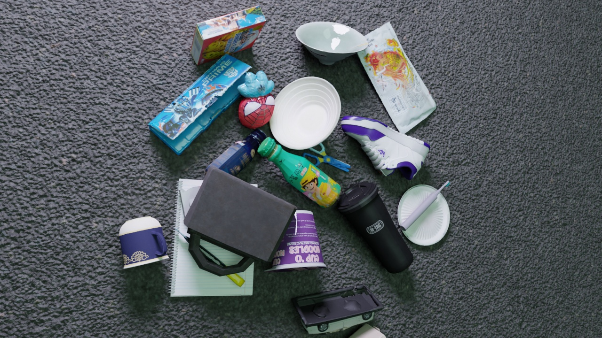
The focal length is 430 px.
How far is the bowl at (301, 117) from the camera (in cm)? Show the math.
Edge pixels: (305, 76), (305, 149)
Actual size ≈ 16.7 cm
Size in the image = 149 - 76 = 73 px
Distance from the camera = focal length · actual size / size in the image = 430 · 16.7 / 73 = 98.4 cm
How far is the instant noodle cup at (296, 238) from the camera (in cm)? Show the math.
Edge pixels: (297, 210), (297, 270)
Actual size ≈ 13.3 cm
Size in the image = 270 - 210 = 60 px
Distance from the camera = focal length · actual size / size in the image = 430 · 13.3 / 60 = 95.3 cm
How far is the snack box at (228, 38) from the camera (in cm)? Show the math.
Edge pixels: (191, 45), (265, 23)
Actual size ≈ 16.8 cm
Size in the image = √((265 - 191)² + (45 - 23)²) = 77 px
Distance from the camera = focal length · actual size / size in the image = 430 · 16.8 / 77 = 93.8 cm
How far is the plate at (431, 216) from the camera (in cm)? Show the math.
Edge pixels: (424, 184), (424, 246)
Actual size ≈ 15.9 cm
Size in the image = 246 - 184 = 62 px
Distance from the camera = focal length · actual size / size in the image = 430 · 15.9 / 62 = 110.3 cm
